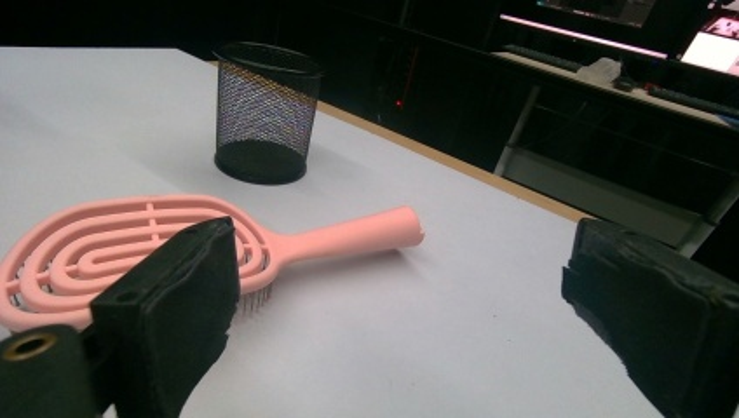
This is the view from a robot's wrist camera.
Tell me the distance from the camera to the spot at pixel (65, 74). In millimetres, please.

428 millimeters.

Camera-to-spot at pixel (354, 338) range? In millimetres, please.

206 millimeters.

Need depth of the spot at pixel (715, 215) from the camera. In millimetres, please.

1330 millimeters.

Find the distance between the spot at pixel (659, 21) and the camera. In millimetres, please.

1270 millimeters.

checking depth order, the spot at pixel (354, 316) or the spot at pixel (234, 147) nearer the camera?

The spot at pixel (354, 316).

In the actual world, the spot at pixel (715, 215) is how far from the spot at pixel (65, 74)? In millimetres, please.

1820 millimeters.

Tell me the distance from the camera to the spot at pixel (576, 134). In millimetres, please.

1546 millimeters.

